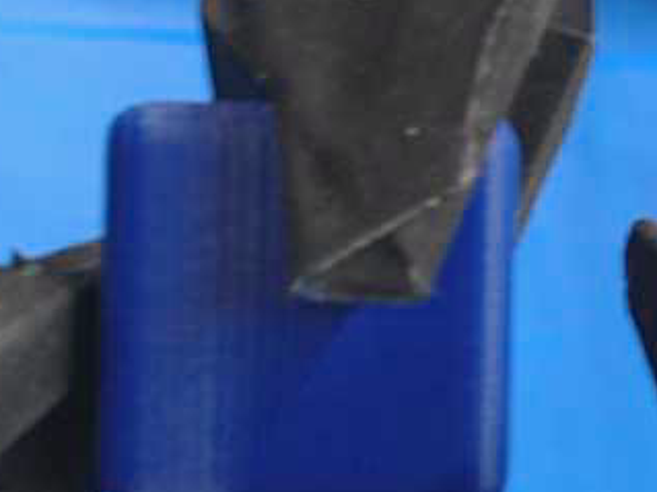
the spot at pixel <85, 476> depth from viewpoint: 5.6 inches
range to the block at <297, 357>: 4.9 inches
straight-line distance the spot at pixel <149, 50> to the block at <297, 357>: 18.4 inches
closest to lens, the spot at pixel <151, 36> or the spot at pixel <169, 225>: the spot at pixel <169, 225>
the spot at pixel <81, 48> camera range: 22.6 inches
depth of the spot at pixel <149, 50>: 22.6 inches
